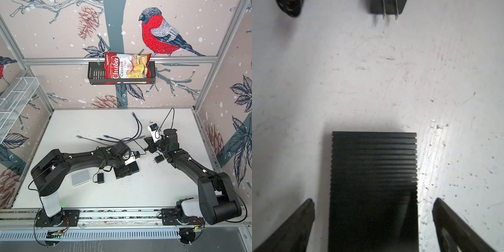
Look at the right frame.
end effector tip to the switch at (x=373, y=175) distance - 2 cm
